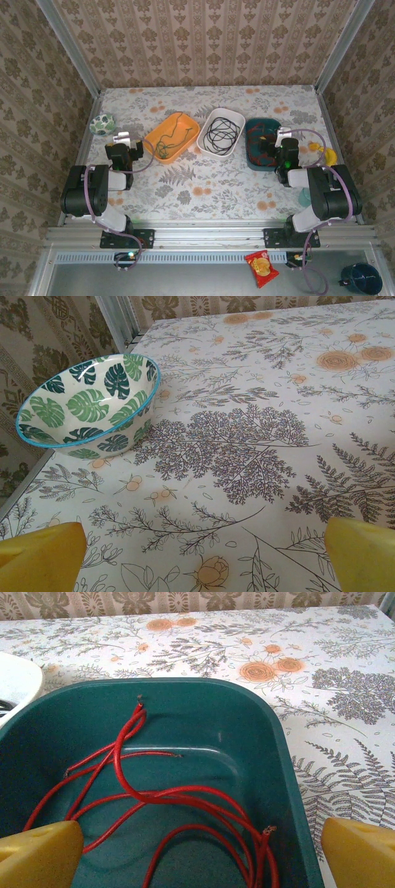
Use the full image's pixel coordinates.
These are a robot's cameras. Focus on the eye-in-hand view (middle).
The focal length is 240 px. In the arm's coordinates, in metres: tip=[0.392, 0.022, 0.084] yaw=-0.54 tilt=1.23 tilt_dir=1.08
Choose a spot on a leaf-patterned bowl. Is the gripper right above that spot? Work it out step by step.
Leaf-patterned bowl: pixel (86, 404)
Going straight down, the gripper lands at: (221, 580)
Offset right in the picture ≈ -0.125 m
Offset up in the picture ≈ 0.162 m
Picture right, in the arm's axes = (cos(yaw), sin(yaw)) = (cos(-0.54), sin(-0.54)) = (0.858, -0.514)
Picture up, in the arm's axes = (-sin(yaw), cos(yaw)) = (0.514, 0.858)
Move = offset right × picture right + offset up × picture up = -0.125 × (0.858, -0.514) + 0.162 × (0.514, 0.858) = (-0.024, 0.203) m
New position = tip + move = (0.392, 0.022) + (-0.024, 0.203) = (0.368, 0.225) m
Length of the move = √((-0.024)² + 0.203²) = 0.204 m
Lined up (within 0.02 m)? 0.204 ≥ 0.02, so no
